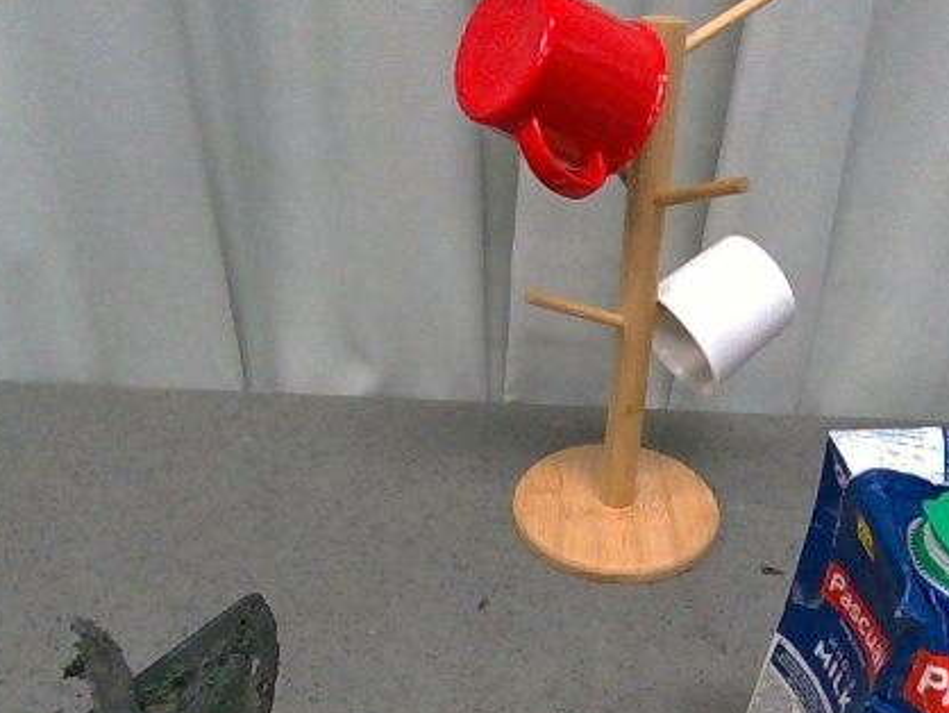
1. If the image were mirrored left-to-right, which side would the red mug be on relative to the milk, left or right?
right
2. As the camera sees it, on which side, left or right, is the wooden mug tree free to be touched without a sideways swipe also catching the milk?
left
3. Which vertical line of a 3x3 composition grid lies closer to the wooden mug tree: left or right?
right
4. A scanner reads this picture one horizontal line at a time, beginning with the bottom line. Which of the wooden mug tree or the red mug does it reach first?
the wooden mug tree
5. To bring the camera into contact with one of the wooden mug tree or the milk, which needs less travel?
the milk
6. Assuming the milk and the wooden mug tree were identical in real size, which would cover more pixels, the milk or the wooden mug tree?
the milk
